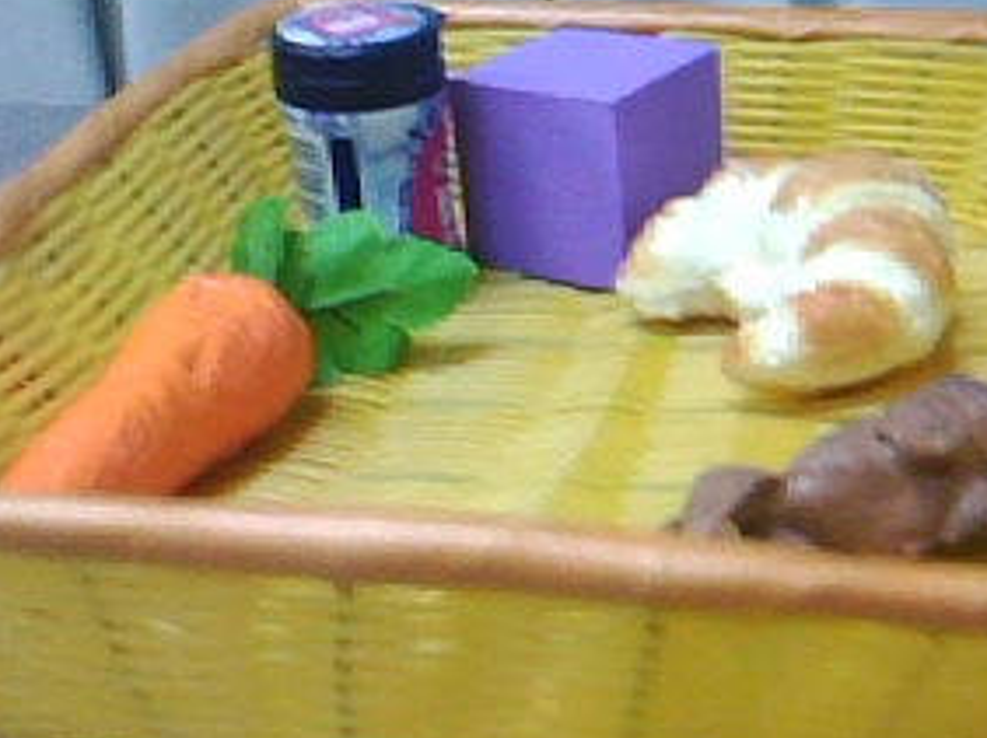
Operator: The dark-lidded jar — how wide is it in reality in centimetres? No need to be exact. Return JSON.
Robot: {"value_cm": 4}
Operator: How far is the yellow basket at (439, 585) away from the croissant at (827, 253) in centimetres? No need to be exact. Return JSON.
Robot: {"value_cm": 23}
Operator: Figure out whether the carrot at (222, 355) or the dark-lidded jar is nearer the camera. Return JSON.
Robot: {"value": "carrot"}
